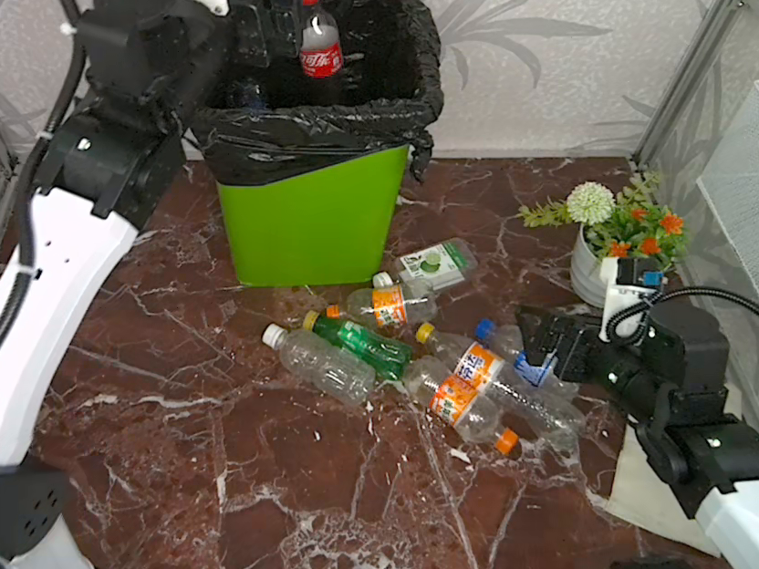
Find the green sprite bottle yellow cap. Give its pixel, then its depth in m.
(388, 356), 0.916 m
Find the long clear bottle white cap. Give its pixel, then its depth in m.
(310, 356), 0.921 m
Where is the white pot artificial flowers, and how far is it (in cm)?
(630, 223), 95.8 cm
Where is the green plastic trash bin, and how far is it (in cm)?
(327, 222), 94.5 cm
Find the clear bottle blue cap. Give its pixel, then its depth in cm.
(508, 377), 91.5 cm
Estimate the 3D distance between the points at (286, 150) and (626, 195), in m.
0.53
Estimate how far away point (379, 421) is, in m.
0.92
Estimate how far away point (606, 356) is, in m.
0.69
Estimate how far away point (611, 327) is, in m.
0.69
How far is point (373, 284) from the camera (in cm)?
104.4
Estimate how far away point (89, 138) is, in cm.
47.8
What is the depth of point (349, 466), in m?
0.88
